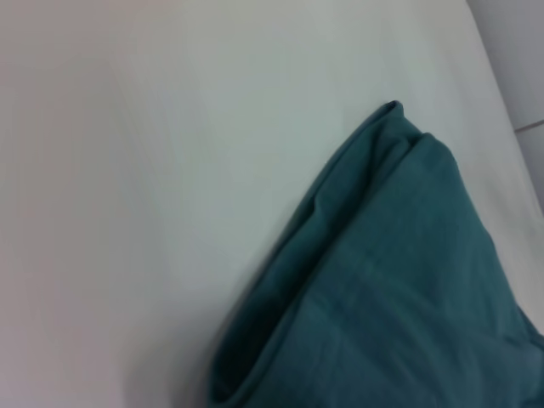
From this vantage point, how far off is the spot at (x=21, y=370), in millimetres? 135 millimetres.
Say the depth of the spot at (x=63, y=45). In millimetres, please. 176 millimetres.
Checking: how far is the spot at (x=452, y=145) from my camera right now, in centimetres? 47.8 centimetres.
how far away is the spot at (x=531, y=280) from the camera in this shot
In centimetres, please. 55.0 centimetres.
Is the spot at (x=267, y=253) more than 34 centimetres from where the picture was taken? No.
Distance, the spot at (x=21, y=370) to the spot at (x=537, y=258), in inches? 23.4 inches.
